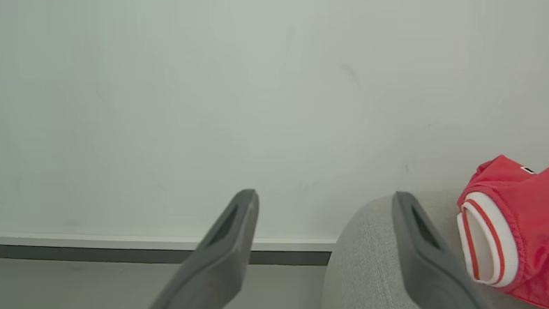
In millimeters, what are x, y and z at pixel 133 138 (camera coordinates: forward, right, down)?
(663, -251, -27)

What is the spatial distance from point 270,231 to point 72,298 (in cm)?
40.2

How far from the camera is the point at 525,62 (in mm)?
534

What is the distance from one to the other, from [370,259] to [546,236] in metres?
0.166

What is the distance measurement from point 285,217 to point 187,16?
403 mm

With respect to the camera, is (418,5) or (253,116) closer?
(418,5)

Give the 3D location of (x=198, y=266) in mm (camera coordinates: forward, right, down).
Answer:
(81, -17, 26)

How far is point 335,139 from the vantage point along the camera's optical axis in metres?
0.630

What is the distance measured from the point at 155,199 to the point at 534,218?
657 mm

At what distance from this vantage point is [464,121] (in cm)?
58.8

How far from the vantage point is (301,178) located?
66.9 cm

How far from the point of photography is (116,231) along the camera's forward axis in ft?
2.491

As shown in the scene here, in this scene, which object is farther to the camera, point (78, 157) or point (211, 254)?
point (78, 157)

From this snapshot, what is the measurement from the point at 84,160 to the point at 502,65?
77.4 centimetres

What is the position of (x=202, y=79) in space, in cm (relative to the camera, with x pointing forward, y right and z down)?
(60.6, -11.8, -12.4)

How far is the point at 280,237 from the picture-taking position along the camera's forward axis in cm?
73.6

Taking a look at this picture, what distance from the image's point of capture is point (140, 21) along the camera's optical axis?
0.576m

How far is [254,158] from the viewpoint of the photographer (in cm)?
66.0

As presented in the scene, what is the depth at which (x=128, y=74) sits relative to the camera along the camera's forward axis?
2.015ft

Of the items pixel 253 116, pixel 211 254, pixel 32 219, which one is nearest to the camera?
pixel 211 254

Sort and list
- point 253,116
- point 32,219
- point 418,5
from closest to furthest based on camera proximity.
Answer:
point 418,5 < point 253,116 < point 32,219

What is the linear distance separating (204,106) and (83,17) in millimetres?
219

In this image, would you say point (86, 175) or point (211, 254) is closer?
point (211, 254)
